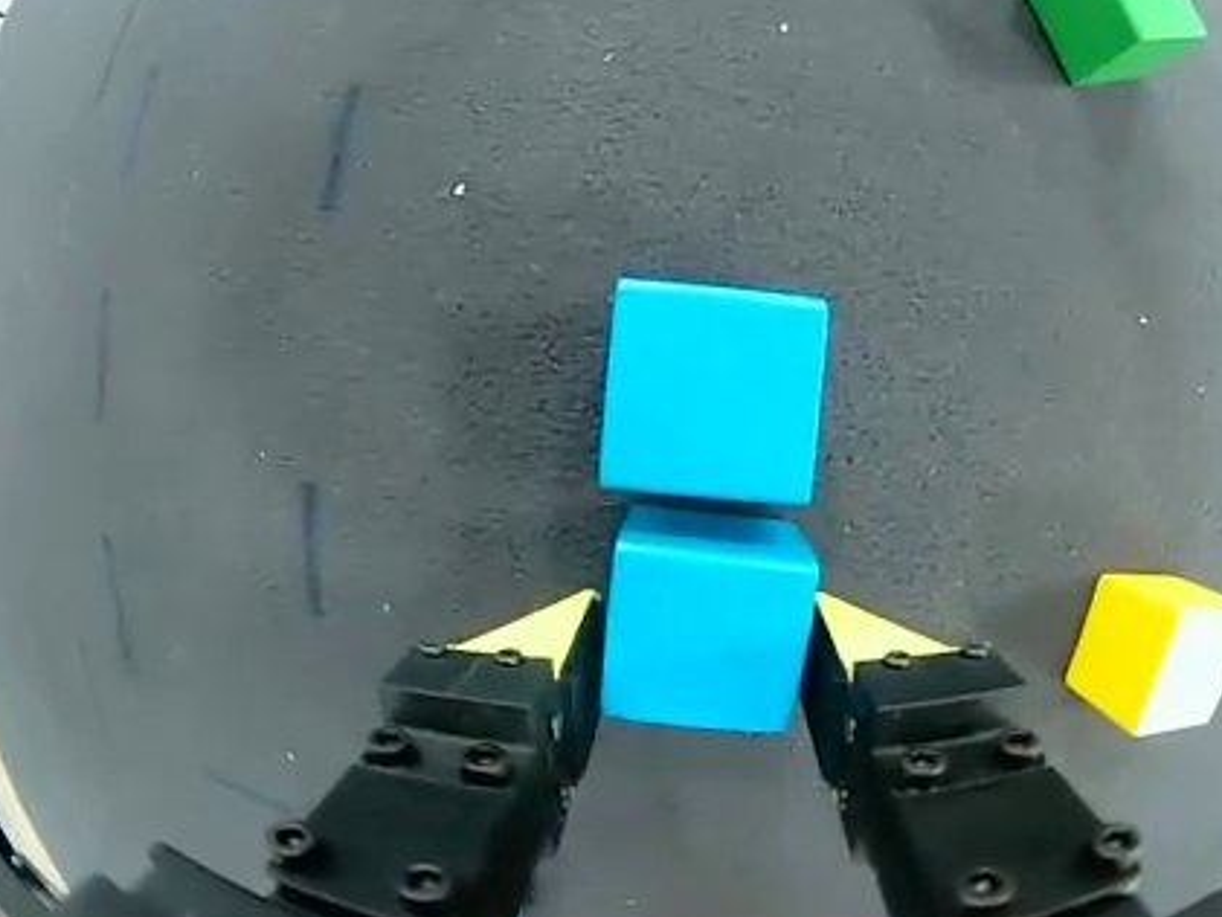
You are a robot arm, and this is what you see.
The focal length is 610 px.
How far should the jaws open to grab the blue cube seen at (715, 369)? Report lengths in centimeters. Roughly is fine. Answer in JSON.
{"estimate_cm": 3}
Tell me the distance from the viewpoint to the yellow cube seen at (1159, 639). Report lengths in centimeters. Roughly is fine. Answer in JSON.
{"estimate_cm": 9}
camera to the blue cube seen at (715, 369) distance pls
Report lengths in centimeters. Roughly is fine. Answer in JSON.
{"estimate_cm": 8}
